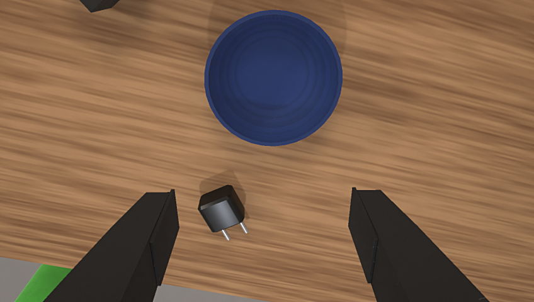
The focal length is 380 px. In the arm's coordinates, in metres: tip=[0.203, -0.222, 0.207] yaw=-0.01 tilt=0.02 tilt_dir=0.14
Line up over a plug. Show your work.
Plug: pixel (222, 210)
Where the gripper would land: (256, 61)
Gap right in the image ≈ -0.033 m
Gap up in the image ≈ -0.125 m
Image right, in the arm's axes = (cos(yaw), sin(yaw)) = (cos(-0.01), sin(-0.01)) = (1.000, -0.010)
Image up, in the arm's axes = (-sin(yaw), cos(yaw)) = (0.010, 1.000)
Move = gap right * image right + gap up * image up = -0.033 * (1.000, -0.010) + (-0.125) * (0.010, 1.000) = (-0.034, -0.125) m
New position = tip + move = (0.203, -0.222) + (-0.034, -0.125) = (0.169, -0.347) m
Length of the move = sqrt((-0.034)^2 + (-0.125)^2) = 0.130 m
Lined up already (within 0.02 m)? 0.130 >= 0.02, so no
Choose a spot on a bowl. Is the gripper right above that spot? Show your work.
Bowl: pixel (273, 78)
Where the gripper would land: (256, 61)
Gap right in the image ≈ 0.013 m
Gap up in the image ≈ -0.014 m
Image right, in the arm's axes = (cos(yaw), sin(yaw)) = (cos(-0.01), sin(-0.01)) = (1.000, -0.010)
Image up, in the arm's axes = (-sin(yaw), cos(yaw)) = (0.010, 1.000)
Move = gap right * image right + gap up * image up = 0.013 * (1.000, -0.010) + (-0.014) * (0.010, 1.000) = (0.013, -0.014) m
New position = tip + move = (0.203, -0.222) + (0.013, -0.014) = (0.216, -0.236) m
Length of the move = sqrt(0.013^2 + (-0.014)^2) = 0.019 m
Lined up (within 0.02 m)? 0.019 < 0.02, so yes
